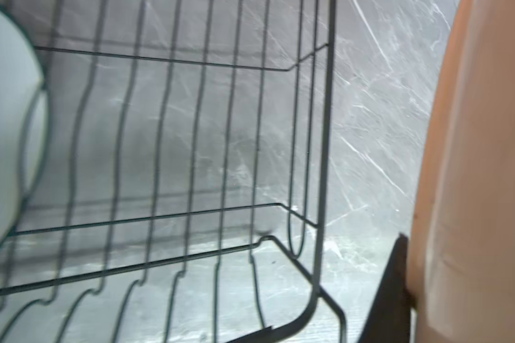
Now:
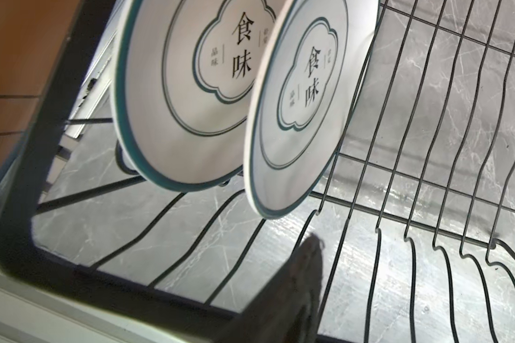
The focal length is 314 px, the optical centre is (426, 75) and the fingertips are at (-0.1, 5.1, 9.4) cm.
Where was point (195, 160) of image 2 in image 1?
out of view
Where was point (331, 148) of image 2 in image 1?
[2, 230]
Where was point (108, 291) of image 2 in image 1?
out of view
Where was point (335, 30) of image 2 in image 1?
out of view
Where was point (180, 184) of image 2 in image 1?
out of view
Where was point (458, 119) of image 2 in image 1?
[197, 142]
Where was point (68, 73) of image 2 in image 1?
out of view
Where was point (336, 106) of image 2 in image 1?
[2, 178]
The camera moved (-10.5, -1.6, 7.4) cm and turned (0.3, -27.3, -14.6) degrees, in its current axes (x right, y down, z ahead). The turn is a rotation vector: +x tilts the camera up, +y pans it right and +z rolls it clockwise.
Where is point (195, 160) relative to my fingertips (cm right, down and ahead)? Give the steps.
Match in image 1: out of view, so can't triangulate
Estimated depth ≈ 18.8 cm
Right of the camera ≈ -13.9 cm
Down from the camera ≈ 4.8 cm
From the fingertips = (right, down, depth) - fingertips = (-13.9, 4.8, 18.8) - (-0.1, 5.1, 9.4) = (-13.8, -0.3, 9.4) cm
Is that point where the fingertips would close? no
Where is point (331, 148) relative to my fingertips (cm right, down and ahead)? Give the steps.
Match in image 1: (2, 230)
Lens distortion: small
Corrected for the turn = (2, 230) rotated by (-0.3, 27.3, 14.6) degrees = (257, 119)
Disparity in x = 257 - 331 = -74 px
Pixels from centre = 257 - 426 = -169 px
Depth = (focal length × move right - pixels from centre × move ahead) / disparity = (314 × (-10.5) - (-169) × 7.4) / (-74) = (-3297 - (-1250.6)) / (-74) = -2046.4 / (-74) = 27.7 cm
Right of the camera ≈ -8.4 cm
Down from the camera ≈ 6.0 cm
From the fingertips = (right, down, depth) - fingertips = (-8.4, 6.0, 27.7) - (-0.1, 5.1, 9.4) = (-8.3, 0.9, 18.3) cm
Is that point where the fingertips would close? no
